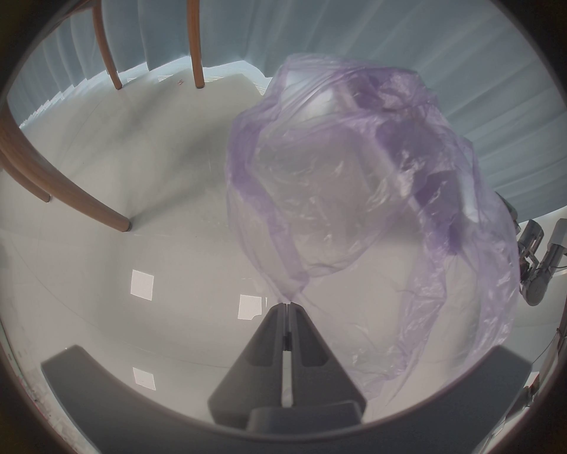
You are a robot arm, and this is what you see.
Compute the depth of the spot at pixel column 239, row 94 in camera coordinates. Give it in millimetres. About 345 millimetres.
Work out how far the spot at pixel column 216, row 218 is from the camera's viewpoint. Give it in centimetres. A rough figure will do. About 28 centimetres from the camera.
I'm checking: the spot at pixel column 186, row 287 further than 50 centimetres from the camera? no
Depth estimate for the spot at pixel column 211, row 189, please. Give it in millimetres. 286 millimetres, roughly.
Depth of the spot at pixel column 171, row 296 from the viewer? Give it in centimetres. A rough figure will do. Roughly 22 centimetres.
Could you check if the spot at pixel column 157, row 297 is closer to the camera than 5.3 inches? no
